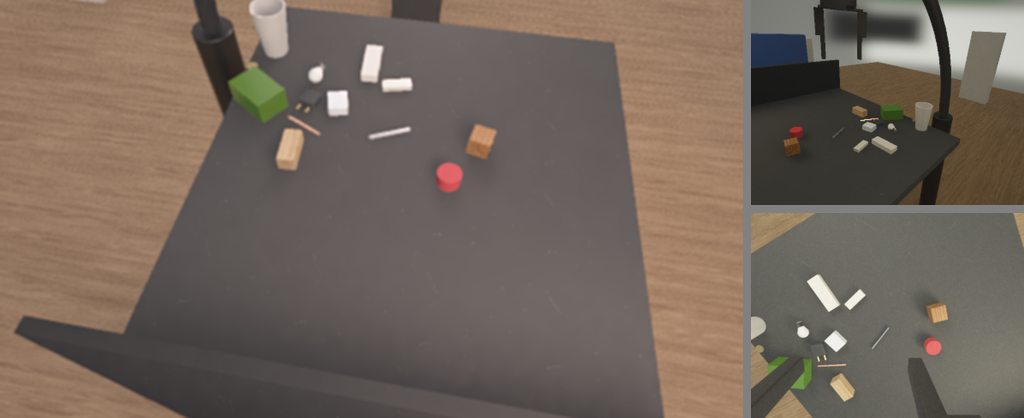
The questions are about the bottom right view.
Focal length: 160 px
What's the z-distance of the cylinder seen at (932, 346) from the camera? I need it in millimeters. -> Roughly 419 millimeters.
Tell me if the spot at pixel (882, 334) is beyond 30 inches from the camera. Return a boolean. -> False
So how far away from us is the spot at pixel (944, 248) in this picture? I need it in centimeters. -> Roughly 38.6 centimeters.
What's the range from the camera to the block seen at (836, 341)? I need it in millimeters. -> It's roughly 415 millimeters from the lens.
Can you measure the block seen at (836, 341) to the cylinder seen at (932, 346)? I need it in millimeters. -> The distance is about 260 millimeters.
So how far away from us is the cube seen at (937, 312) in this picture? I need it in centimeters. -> I'd say 38.4 centimeters.
